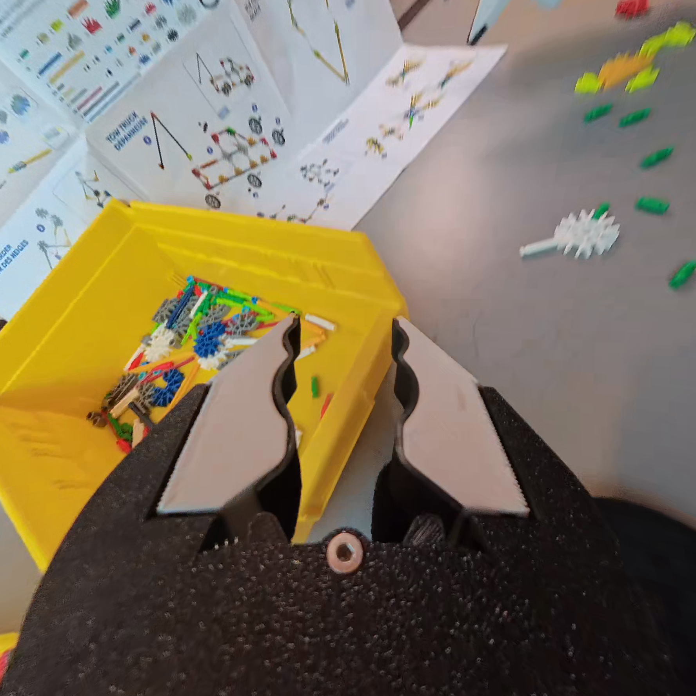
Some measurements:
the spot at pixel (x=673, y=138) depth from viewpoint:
9.4 in
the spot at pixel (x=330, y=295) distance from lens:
9.1 in
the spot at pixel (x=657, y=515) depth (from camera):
5.9 in
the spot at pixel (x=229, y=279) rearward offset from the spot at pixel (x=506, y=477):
9.6 in
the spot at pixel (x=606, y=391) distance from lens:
7.4 in
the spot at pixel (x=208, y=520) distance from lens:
2.4 in
